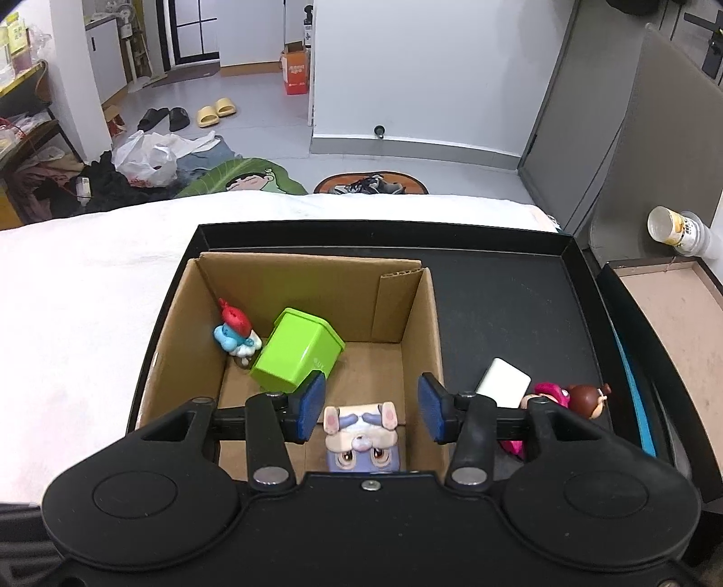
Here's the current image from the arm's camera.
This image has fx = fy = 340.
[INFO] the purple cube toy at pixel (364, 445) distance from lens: 188 mm
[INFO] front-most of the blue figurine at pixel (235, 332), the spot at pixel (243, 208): the blue figurine at pixel (235, 332)
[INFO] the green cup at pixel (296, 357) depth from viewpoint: 211 mm
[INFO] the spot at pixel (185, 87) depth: 1787 mm
